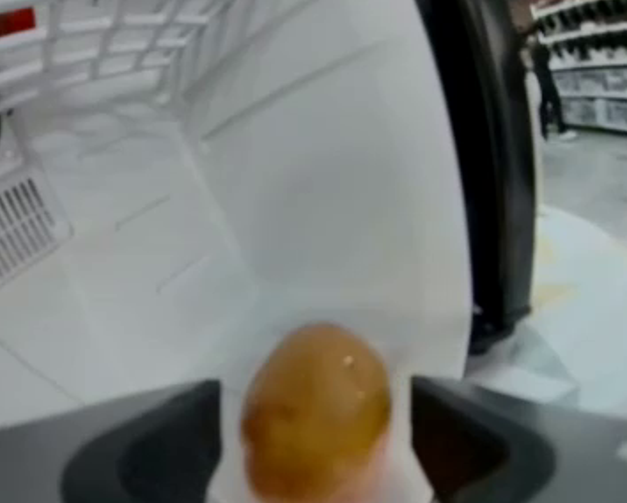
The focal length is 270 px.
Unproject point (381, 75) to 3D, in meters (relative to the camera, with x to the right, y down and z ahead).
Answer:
(0.035, -0.090, 0.119)

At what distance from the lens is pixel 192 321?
217mm

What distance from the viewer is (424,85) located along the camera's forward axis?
0.115 m

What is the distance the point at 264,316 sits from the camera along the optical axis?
243 millimetres

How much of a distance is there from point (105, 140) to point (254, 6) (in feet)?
0.470

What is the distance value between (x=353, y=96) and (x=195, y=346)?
22.7 cm

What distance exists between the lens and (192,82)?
0.579 ft

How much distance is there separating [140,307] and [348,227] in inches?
6.65

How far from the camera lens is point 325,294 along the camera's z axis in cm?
21.9

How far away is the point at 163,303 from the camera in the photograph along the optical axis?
199 millimetres

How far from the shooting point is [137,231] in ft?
0.607

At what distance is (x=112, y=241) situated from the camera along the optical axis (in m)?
0.170

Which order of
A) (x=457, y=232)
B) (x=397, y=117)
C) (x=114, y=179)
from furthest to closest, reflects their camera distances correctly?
(x=114, y=179), (x=457, y=232), (x=397, y=117)

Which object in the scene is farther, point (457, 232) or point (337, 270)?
point (337, 270)

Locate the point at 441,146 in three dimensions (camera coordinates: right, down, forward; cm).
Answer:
(6.8, -5.6, 12.8)

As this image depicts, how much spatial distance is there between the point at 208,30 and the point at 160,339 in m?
0.235

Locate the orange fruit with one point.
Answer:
(316, 413)

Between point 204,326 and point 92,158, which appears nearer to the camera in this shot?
point 92,158
